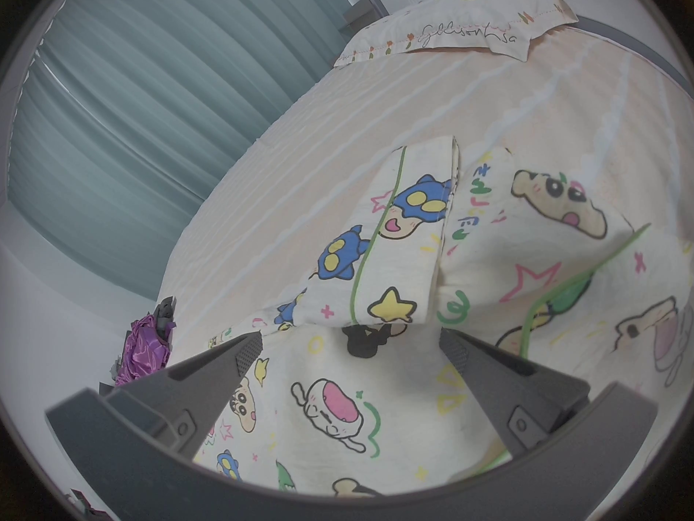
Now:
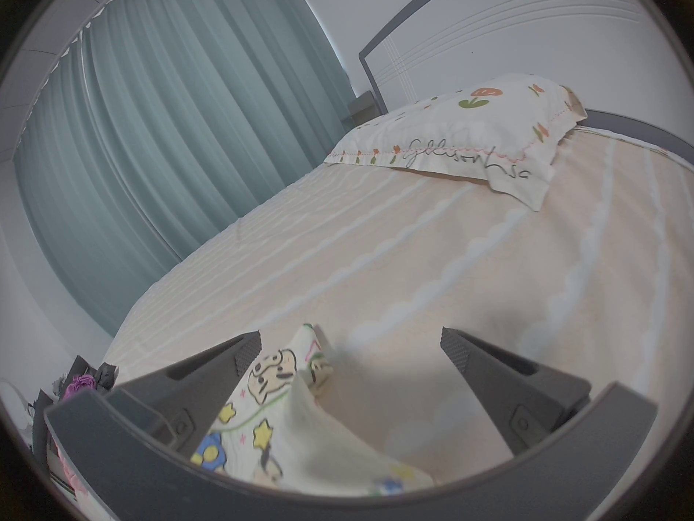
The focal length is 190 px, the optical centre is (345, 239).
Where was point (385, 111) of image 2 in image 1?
[386, 14]
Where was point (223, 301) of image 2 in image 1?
[282, 173]
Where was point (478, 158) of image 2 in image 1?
[479, 30]
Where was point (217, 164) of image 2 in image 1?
[220, 98]
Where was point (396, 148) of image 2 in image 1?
[410, 35]
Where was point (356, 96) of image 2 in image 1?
[352, 4]
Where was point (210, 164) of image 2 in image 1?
[213, 100]
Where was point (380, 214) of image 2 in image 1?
[409, 77]
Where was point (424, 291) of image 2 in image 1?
[456, 97]
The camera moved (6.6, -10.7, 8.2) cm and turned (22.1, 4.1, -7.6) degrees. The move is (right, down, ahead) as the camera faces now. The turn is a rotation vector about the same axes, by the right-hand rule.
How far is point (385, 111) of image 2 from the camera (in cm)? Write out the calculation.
In image 1: (386, 14)
Lens distortion: too large to triangulate
Depth: about 88.3 cm
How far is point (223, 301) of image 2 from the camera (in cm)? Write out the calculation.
In image 1: (282, 173)
Lens distortion: too large to triangulate
Depth: about 27.1 cm
